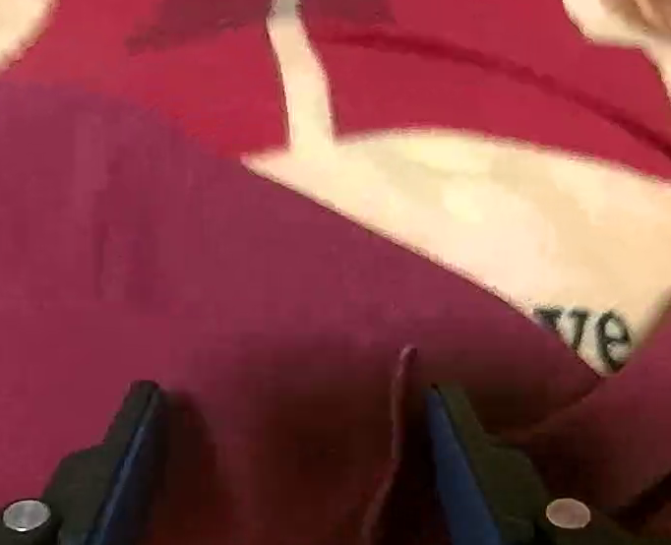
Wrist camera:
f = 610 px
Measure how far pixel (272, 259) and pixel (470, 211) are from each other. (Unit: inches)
2.1 inches
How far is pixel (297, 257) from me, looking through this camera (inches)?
5.7 inches
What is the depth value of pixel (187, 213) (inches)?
5.8 inches
